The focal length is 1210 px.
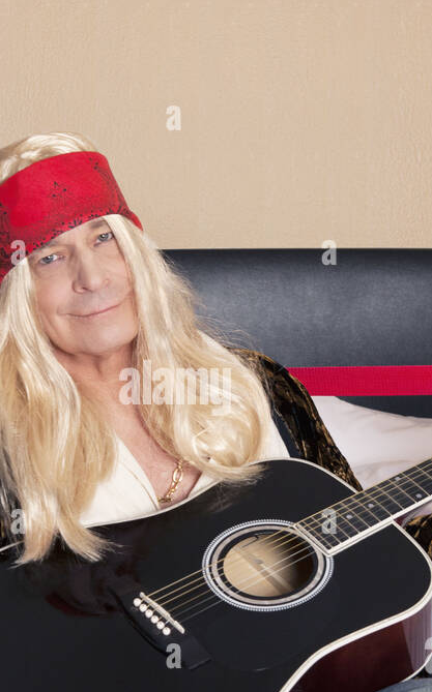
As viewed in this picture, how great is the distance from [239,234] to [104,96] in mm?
379

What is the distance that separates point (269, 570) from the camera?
56.2 inches

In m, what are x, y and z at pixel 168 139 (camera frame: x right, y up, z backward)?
(-0.10, 0.41, -2.43)

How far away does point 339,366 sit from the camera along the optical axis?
8.00ft

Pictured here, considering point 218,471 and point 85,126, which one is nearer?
point 218,471

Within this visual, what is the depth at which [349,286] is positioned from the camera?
2.42 m

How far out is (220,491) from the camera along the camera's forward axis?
1.56 meters

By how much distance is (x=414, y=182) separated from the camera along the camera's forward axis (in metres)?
2.48

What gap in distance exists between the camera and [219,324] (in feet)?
7.77

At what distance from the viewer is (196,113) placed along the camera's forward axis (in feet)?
7.99

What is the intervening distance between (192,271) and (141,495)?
2.79 feet

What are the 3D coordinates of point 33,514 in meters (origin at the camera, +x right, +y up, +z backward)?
(-0.22, -0.21, -1.46)

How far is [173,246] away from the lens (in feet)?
8.01

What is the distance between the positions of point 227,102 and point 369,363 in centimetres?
59

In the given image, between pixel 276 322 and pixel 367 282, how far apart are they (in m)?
0.20

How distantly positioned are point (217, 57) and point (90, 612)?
1.40 meters

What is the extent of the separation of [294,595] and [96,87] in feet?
4.42

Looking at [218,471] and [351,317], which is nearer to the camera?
[218,471]

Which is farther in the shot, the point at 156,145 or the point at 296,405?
the point at 156,145

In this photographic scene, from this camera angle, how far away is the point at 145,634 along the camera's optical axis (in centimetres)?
130

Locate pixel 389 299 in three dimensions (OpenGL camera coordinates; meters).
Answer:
(0.34, 0.09, -2.42)
